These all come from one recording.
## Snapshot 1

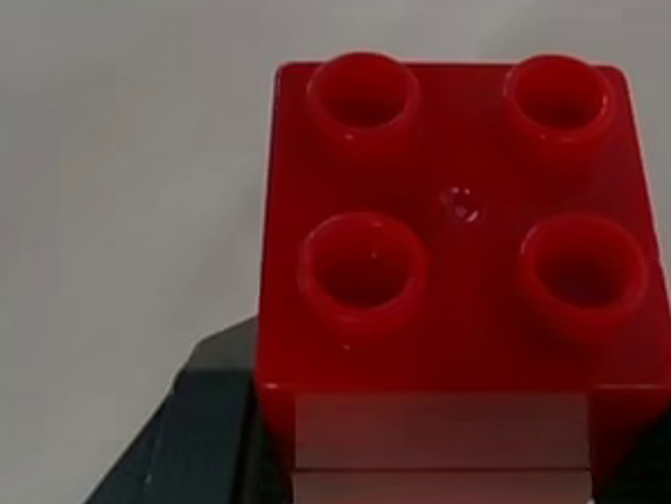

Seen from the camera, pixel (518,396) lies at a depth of 6.8 cm.
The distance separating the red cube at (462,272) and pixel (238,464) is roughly 2.3 cm.
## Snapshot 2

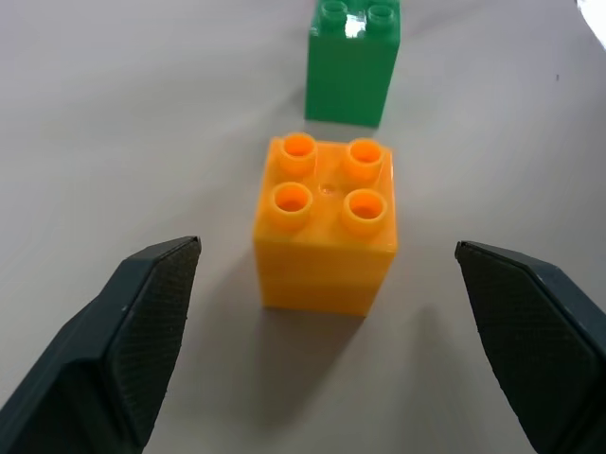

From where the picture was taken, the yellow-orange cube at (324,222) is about 9.0 cm away.
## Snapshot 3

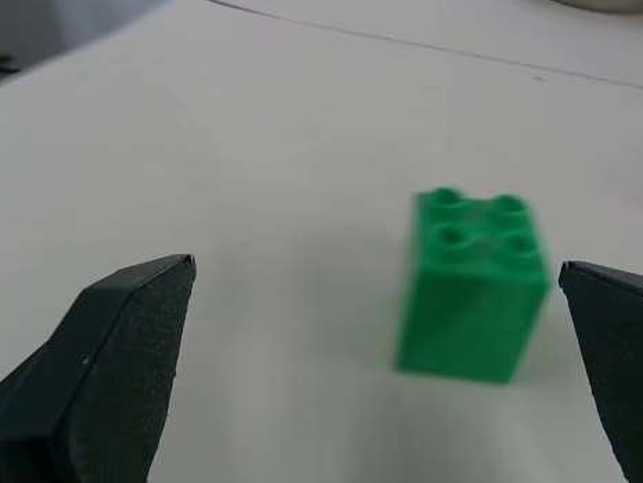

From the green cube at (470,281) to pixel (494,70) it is 22.8 cm.
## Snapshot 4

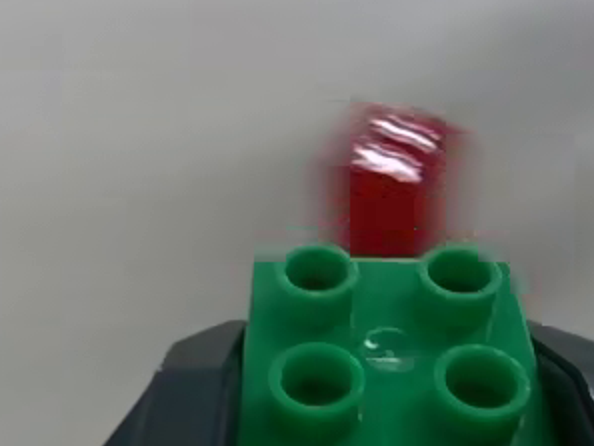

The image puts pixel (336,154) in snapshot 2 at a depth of 10.3 cm.
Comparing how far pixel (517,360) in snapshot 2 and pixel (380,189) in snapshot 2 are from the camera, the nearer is pixel (517,360) in snapshot 2.
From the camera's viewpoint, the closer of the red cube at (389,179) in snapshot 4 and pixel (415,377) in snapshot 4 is pixel (415,377) in snapshot 4.
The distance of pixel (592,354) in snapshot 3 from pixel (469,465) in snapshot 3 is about 4.6 cm.
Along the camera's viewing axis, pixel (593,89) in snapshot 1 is 7.8 cm out.
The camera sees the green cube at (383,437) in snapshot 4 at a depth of 7.1 cm.
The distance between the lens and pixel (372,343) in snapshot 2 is 10.6 cm.
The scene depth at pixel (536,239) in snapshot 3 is 13.0 cm.
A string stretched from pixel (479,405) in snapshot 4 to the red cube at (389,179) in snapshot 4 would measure 14.9 cm.
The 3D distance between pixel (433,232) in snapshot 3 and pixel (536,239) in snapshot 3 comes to 2.5 cm.
